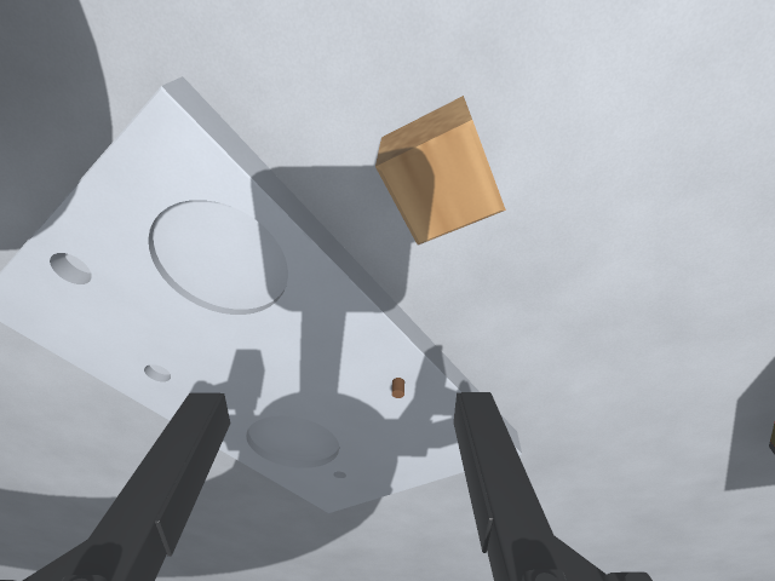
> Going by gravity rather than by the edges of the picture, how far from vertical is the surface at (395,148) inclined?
0°
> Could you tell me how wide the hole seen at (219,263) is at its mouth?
4.8 centimeters
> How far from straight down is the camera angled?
38°
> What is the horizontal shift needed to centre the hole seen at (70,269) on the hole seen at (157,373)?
5.7 centimeters
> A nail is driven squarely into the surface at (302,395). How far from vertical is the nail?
0°
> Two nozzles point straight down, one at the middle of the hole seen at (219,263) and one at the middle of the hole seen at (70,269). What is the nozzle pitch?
5.6 centimeters
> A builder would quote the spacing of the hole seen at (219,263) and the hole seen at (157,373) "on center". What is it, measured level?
7.5 centimeters
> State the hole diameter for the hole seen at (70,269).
1.4 centimeters
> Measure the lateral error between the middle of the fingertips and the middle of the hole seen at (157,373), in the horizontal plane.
10.2 centimeters
